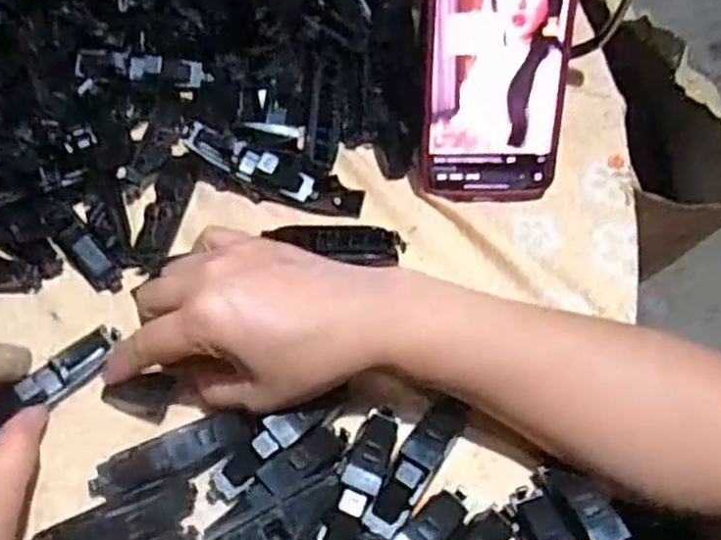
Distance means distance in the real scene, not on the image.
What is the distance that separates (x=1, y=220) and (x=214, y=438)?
173 mm

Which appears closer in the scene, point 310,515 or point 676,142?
point 310,515

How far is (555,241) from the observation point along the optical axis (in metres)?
0.410

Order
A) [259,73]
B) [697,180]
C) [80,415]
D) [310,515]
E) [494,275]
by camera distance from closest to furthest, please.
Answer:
[310,515] < [80,415] < [494,275] < [259,73] < [697,180]

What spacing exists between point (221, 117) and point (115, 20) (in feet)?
0.275

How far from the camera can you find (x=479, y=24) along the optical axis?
1.253ft

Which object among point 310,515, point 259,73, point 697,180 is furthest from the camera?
point 697,180

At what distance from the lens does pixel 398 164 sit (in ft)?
1.423

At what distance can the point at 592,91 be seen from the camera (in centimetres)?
46.4

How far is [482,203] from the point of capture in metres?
0.425

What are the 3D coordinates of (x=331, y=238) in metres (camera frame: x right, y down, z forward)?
(-0.016, -0.016, 0.389)

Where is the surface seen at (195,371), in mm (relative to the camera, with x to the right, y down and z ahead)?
(-80, 50, 350)

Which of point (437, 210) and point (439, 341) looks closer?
point (439, 341)

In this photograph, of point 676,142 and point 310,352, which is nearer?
point 310,352

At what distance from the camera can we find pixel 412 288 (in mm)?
332

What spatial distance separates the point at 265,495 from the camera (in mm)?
317

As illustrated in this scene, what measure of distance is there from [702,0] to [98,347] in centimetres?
147.5

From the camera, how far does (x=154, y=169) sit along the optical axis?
1.400 feet

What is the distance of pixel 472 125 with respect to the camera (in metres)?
0.403

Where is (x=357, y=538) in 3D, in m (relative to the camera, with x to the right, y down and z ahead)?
(-0.001, 0.118, 0.314)

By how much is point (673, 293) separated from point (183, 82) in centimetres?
91.8

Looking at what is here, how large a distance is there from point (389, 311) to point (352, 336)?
0.83 inches

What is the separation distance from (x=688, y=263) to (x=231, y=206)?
89.0 centimetres
